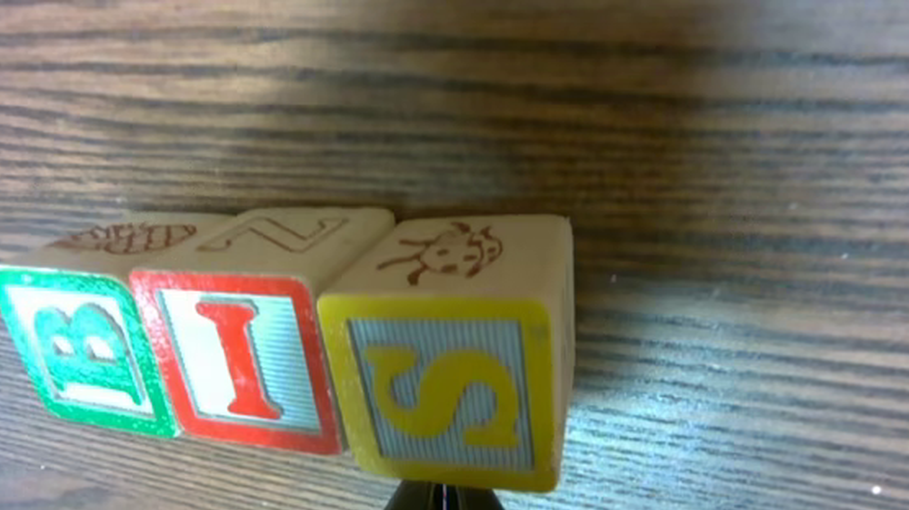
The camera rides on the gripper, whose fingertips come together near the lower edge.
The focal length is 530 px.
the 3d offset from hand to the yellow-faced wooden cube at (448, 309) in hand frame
right: 0.001 m, then up: 0.043 m, then back: 0.016 m
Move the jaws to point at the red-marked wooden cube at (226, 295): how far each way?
left: 0.029 m, then up: 0.041 m
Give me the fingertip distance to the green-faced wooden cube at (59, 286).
approx. 0.069 m
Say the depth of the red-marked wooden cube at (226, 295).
approx. 0.071 m
